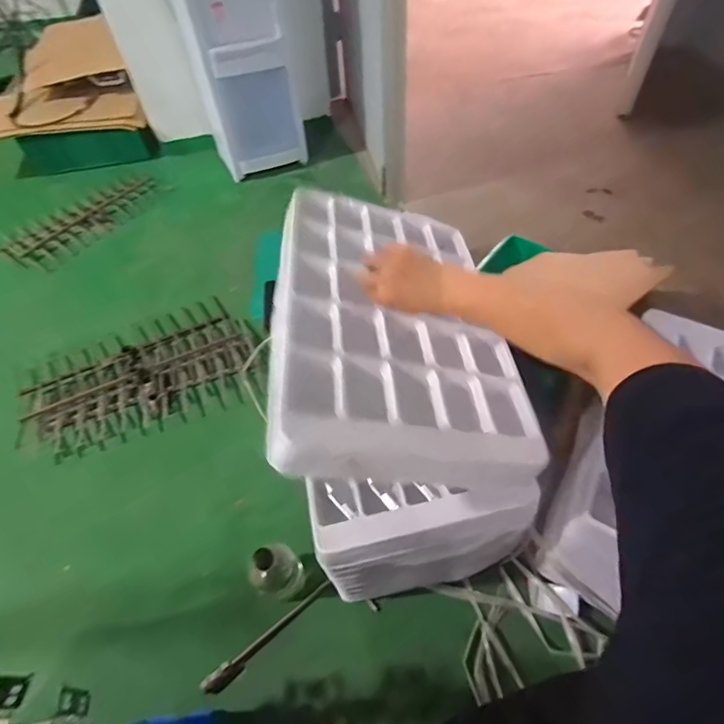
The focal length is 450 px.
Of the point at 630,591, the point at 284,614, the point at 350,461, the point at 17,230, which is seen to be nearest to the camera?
the point at 630,591

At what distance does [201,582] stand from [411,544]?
44.4 cm

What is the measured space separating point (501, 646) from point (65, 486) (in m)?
1.167

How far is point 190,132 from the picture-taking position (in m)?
1.629

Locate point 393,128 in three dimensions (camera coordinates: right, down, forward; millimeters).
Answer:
(96, -690, 1288)

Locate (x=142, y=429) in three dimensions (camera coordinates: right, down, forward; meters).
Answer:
(-0.495, 0.149, 1.073)

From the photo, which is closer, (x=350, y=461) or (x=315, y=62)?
(x=350, y=461)

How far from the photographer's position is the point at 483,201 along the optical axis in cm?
162.0

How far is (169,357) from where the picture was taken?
1.151 meters

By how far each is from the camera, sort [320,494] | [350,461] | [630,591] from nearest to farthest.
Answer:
[630,591]
[350,461]
[320,494]

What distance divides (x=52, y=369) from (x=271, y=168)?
928mm

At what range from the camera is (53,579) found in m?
1.168

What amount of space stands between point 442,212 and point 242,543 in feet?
4.352

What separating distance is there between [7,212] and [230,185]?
27.37 inches

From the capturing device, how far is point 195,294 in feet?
5.499

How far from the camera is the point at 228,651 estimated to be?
79.9 centimetres

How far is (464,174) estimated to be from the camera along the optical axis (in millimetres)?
1702

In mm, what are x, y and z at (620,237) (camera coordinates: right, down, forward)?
(825, -397, 1355)

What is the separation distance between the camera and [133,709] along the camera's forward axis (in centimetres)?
71.5

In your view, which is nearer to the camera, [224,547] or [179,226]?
[224,547]

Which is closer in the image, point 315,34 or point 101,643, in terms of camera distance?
point 101,643

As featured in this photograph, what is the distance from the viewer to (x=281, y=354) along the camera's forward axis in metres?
0.511

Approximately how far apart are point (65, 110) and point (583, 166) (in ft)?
5.827
